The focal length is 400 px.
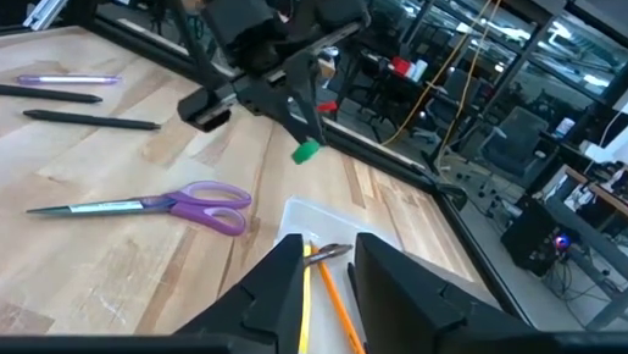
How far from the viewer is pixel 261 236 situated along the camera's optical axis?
39.9cm

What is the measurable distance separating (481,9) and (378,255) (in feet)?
14.281

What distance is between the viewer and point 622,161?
9.875 feet

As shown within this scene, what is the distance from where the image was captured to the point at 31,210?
27.8cm

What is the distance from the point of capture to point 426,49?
3.888 meters

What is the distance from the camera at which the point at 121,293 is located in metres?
0.256

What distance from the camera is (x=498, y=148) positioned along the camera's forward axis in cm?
387.7

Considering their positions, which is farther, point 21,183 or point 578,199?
point 578,199

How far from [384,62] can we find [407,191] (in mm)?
3123

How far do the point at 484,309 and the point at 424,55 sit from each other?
4.151 m

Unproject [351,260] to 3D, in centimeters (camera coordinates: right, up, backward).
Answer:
(4.1, -9.0, -42.9)

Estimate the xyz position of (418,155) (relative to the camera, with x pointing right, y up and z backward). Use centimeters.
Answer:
(104.5, 21.2, -400.5)

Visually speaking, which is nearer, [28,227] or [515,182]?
[28,227]

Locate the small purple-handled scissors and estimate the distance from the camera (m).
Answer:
(161,208), 0.351 m

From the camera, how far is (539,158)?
3609 mm

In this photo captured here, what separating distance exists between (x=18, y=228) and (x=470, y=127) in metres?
4.190

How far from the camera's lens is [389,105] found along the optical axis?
385.8 cm

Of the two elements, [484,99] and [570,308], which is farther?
[484,99]
